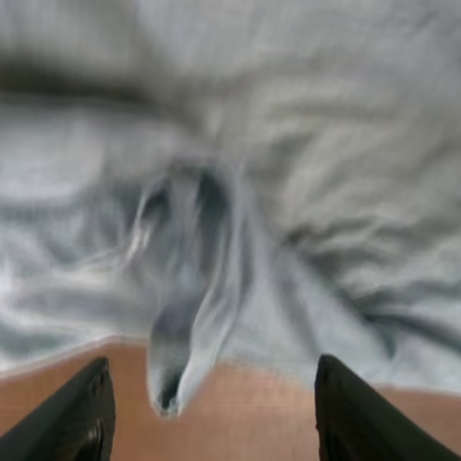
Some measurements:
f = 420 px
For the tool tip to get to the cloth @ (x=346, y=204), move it 0.052m to the right, 0.009m up and 0.082m forward.
